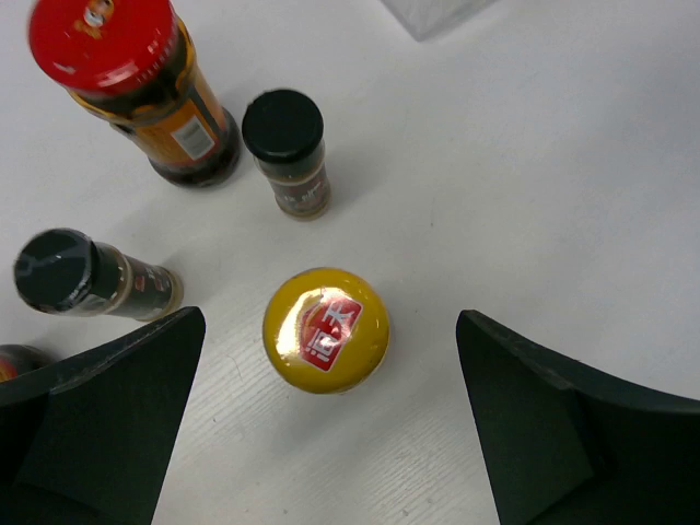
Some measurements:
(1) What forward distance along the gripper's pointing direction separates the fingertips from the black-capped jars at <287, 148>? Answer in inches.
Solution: 3.7 in
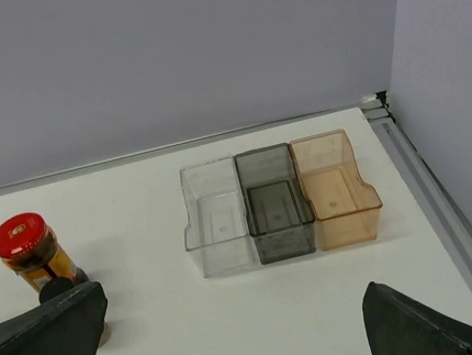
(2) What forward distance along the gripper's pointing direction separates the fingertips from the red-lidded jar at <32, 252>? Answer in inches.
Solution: 8.5 in
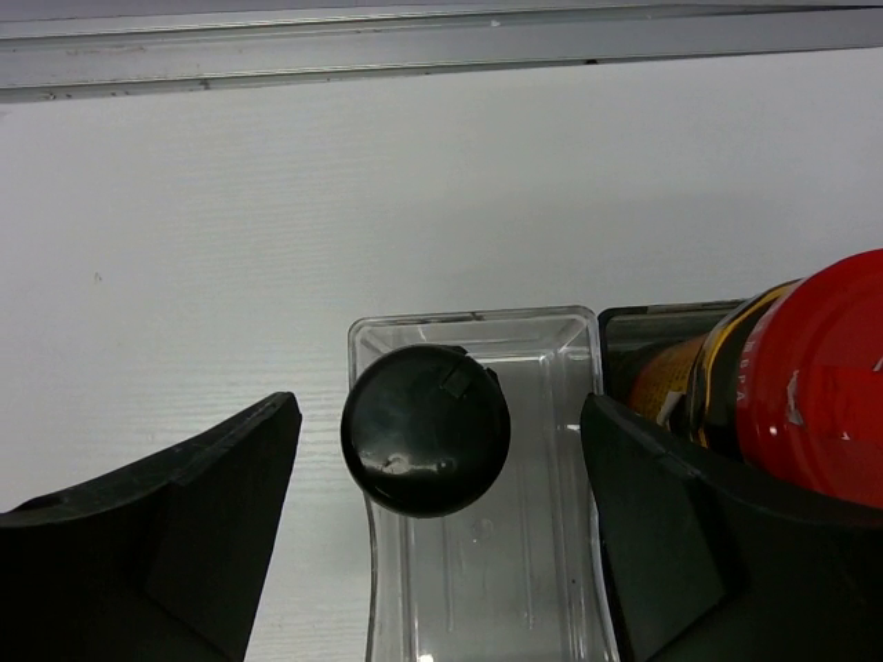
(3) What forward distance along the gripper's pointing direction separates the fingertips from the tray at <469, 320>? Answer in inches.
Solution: 1.4 in
